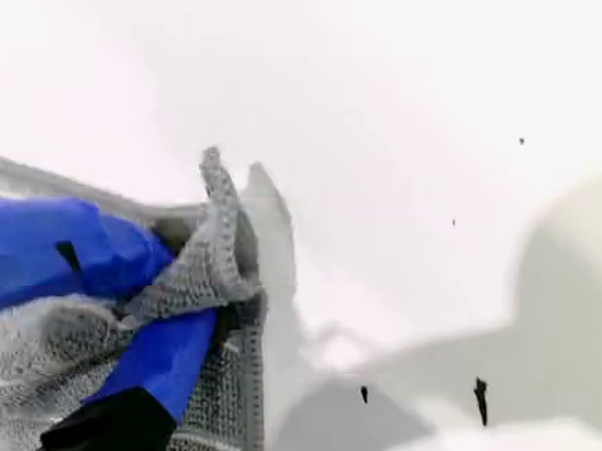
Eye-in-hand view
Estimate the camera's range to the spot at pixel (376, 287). The spot at pixel (376, 287) has a depth from the camera of 11.7cm.
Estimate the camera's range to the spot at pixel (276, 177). The spot at pixel (276, 177) has a depth from the camera of 11.9cm.
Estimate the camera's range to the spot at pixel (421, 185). The spot at pixel (421, 185) has a depth from the camera of 10.8cm.
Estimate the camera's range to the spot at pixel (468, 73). The spot at pixel (468, 73) has a depth from the camera of 10.4cm.
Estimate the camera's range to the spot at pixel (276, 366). The spot at pixel (276, 366) has a depth from the camera of 13.3cm.
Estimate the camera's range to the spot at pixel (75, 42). The spot at pixel (75, 42) has a depth from the camera of 12.9cm.
